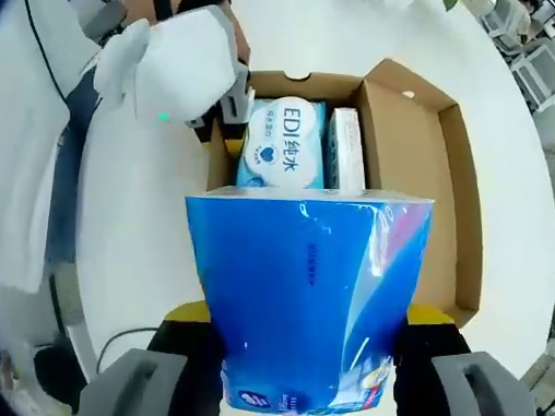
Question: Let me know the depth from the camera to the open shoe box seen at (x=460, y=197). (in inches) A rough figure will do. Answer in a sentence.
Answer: The depth of the open shoe box seen at (x=460, y=197) is 9 inches.

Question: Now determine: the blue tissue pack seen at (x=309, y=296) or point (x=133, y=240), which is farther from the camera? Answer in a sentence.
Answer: Between point (x=133, y=240) and the blue tissue pack seen at (x=309, y=296), the one that lies farther from the camera is point (x=133, y=240).

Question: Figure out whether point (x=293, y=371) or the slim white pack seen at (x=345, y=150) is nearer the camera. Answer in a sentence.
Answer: The slim white pack seen at (x=345, y=150) and point (x=293, y=371) differ in depth, and the closer of them is point (x=293, y=371).

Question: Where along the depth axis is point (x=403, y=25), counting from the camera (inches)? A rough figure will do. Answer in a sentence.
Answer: The picture puts point (x=403, y=25) at a depth of 14 inches.

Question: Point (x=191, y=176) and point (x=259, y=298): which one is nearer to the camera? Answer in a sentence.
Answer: Out of point (x=191, y=176) and point (x=259, y=298), closest to the camera is point (x=259, y=298).

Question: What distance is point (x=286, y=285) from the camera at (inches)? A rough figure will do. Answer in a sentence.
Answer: The camera's distance to point (x=286, y=285) comes out to 3 inches.

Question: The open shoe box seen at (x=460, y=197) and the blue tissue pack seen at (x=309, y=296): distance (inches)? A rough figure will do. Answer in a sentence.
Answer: The distance from the open shoe box seen at (x=460, y=197) to the blue tissue pack seen at (x=309, y=296) is 11 inches.

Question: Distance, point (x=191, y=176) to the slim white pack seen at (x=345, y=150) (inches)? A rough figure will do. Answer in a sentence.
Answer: The 3D distance between point (x=191, y=176) and the slim white pack seen at (x=345, y=150) comes to 8 inches.

